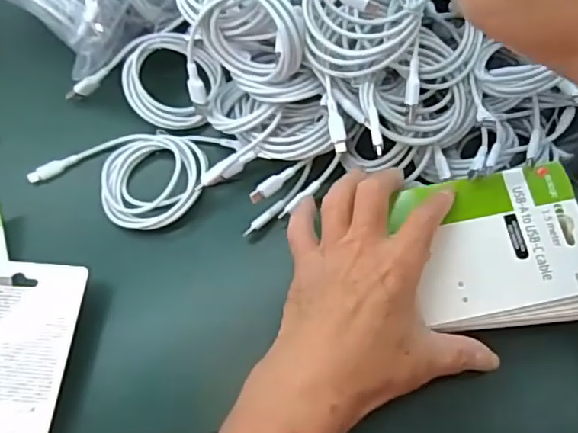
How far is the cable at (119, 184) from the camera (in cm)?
49.0
